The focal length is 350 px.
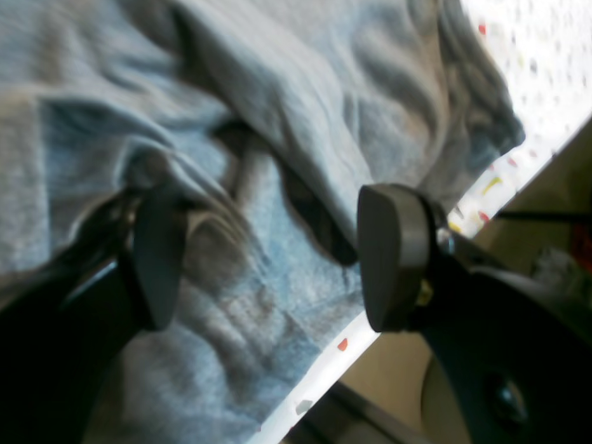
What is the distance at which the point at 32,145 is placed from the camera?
0.112 m

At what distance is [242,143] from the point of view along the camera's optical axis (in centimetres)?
15.0

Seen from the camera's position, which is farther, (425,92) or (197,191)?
(425,92)

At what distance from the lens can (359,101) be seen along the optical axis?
170 millimetres

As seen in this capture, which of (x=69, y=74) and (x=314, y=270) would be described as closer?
(x=69, y=74)

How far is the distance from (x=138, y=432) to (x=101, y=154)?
0.109 meters

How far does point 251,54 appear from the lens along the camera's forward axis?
132 millimetres

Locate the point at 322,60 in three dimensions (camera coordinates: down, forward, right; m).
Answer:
(-0.073, 0.158, 0.012)

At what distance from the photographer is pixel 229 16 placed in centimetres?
13.3

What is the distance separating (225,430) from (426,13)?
232 mm

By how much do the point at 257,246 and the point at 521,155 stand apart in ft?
0.848

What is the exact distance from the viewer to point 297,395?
0.577ft

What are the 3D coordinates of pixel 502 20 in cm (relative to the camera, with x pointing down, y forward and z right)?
(-17.2, 30.4, 17.6)

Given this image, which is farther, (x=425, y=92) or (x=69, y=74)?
(x=425, y=92)

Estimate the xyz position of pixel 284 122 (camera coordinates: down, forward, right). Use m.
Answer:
(-0.041, 0.141, -0.005)

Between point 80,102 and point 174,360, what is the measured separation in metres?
0.102

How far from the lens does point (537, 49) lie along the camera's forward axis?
0.340 m

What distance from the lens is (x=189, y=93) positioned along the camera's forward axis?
0.444ft

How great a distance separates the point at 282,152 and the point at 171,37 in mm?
61

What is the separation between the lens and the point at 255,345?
0.152m

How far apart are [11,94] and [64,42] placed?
25 mm
